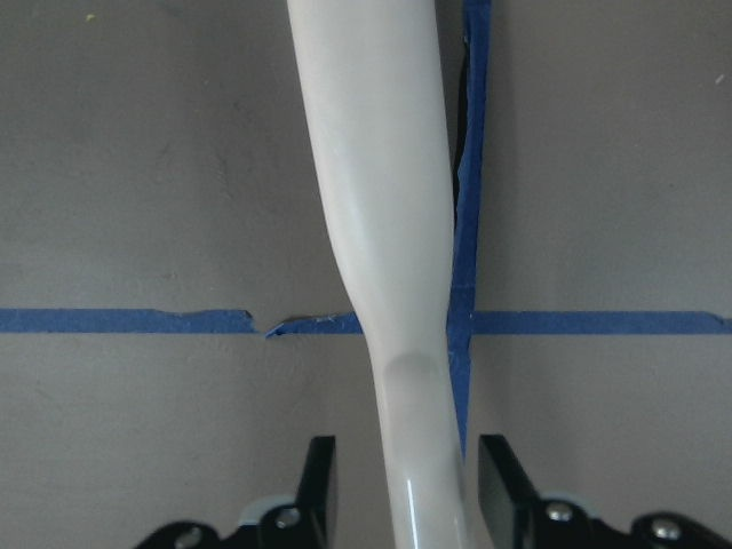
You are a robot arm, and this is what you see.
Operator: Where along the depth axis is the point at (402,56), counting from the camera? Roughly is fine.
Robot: 14 centimeters
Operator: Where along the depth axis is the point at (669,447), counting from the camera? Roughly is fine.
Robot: 23 centimeters
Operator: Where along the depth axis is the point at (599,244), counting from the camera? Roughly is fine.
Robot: 21 centimeters
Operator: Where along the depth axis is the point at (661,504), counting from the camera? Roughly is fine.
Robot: 24 centimeters
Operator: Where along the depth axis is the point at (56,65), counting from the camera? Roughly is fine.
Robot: 19 centimeters
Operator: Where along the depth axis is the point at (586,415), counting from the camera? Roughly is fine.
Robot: 23 centimeters
